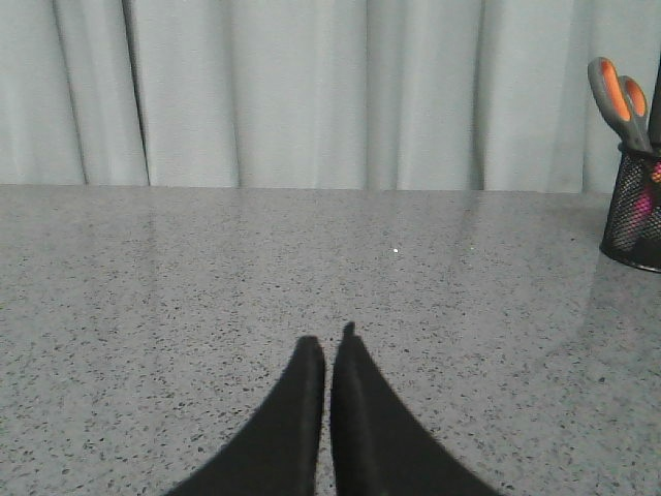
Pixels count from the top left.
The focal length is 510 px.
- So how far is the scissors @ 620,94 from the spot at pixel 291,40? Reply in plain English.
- About 342 mm apart.
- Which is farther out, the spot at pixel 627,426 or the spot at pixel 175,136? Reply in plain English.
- The spot at pixel 175,136.
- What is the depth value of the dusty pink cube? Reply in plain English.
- I don't see the dusty pink cube anywhere in the frame.
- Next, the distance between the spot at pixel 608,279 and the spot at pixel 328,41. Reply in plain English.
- Estimated: 361 mm.
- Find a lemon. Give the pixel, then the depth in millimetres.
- This image doesn't seem to have a lemon in it.
